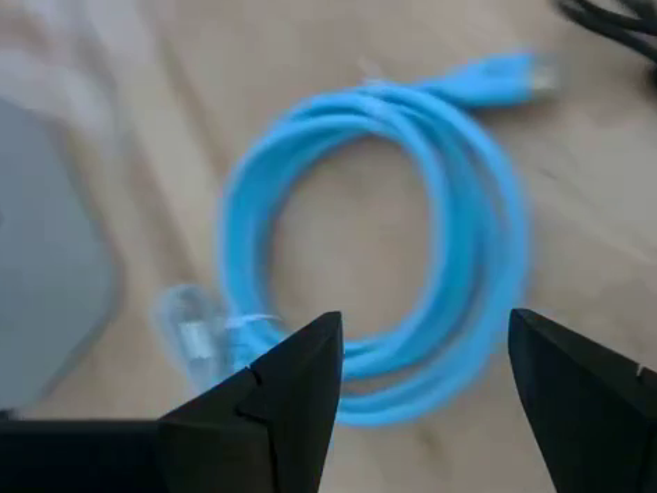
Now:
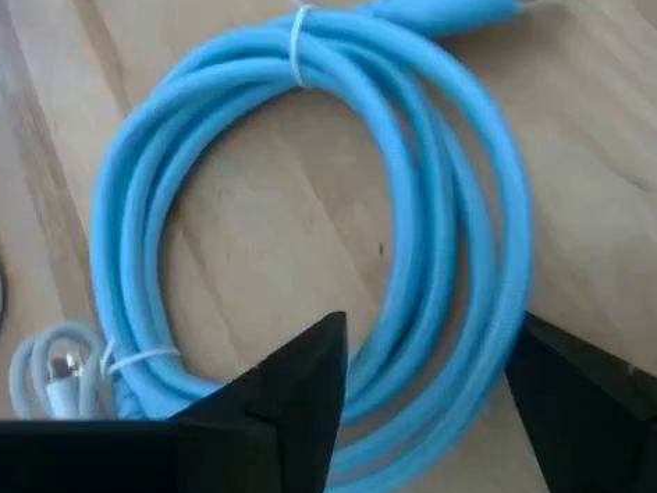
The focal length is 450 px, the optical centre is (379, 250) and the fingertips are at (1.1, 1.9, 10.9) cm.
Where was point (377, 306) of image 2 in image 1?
[419, 289]
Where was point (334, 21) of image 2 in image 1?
[398, 94]
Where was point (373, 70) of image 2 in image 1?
[426, 127]
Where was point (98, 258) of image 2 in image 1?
[216, 248]
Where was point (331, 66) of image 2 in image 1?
[393, 125]
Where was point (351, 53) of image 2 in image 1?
[410, 115]
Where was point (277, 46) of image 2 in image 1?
[354, 106]
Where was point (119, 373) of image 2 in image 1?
[233, 329]
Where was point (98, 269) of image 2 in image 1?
[220, 256]
